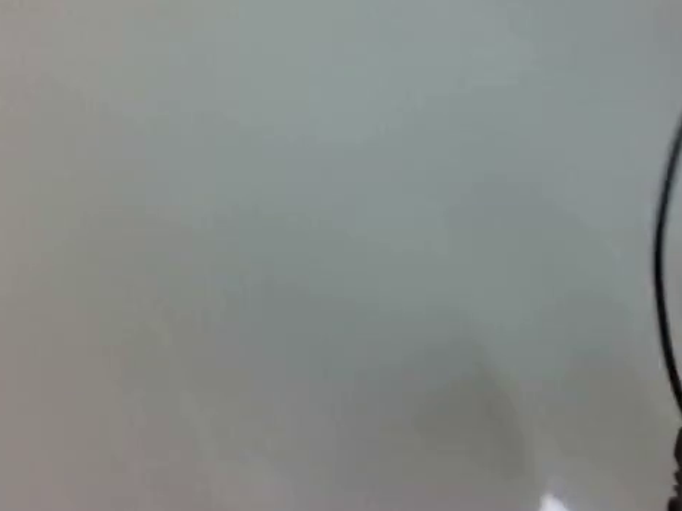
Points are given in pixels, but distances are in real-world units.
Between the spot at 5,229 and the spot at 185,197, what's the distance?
About 35 millimeters
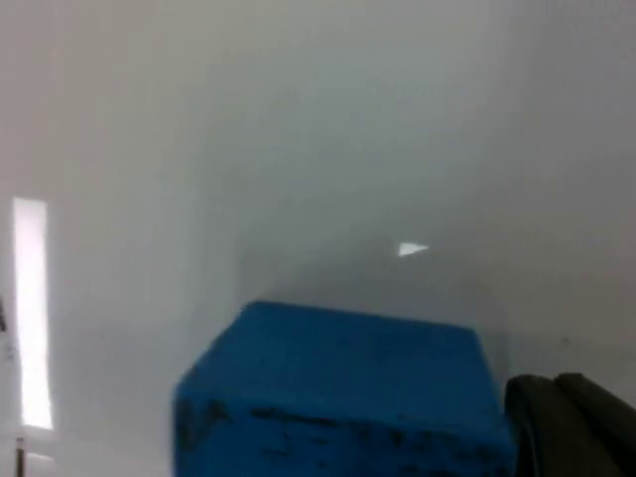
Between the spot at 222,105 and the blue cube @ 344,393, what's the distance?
About 72 millimeters
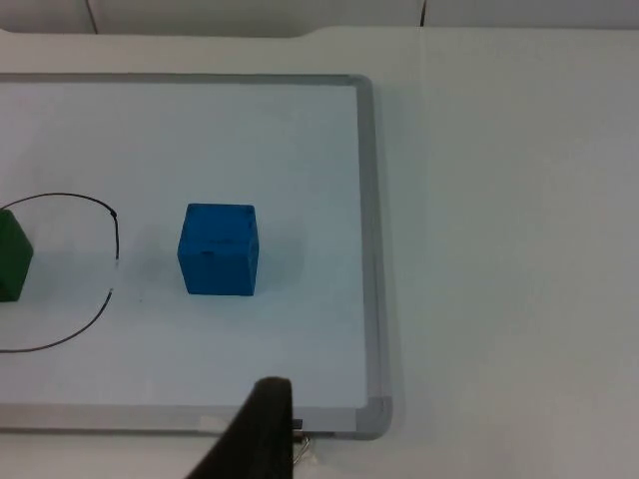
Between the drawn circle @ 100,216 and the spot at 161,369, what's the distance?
About 164 millimeters
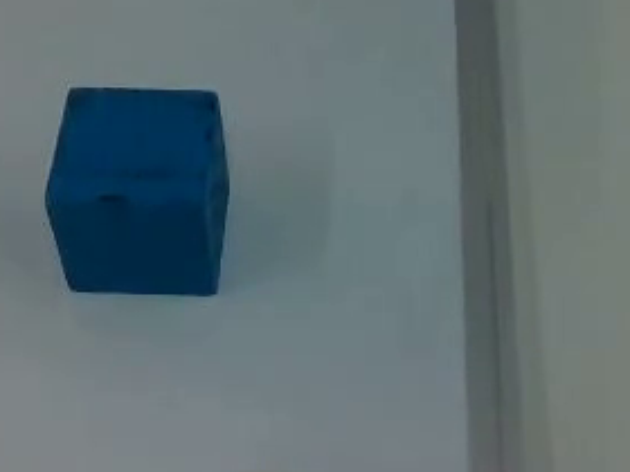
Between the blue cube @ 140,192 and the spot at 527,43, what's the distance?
About 190 millimeters
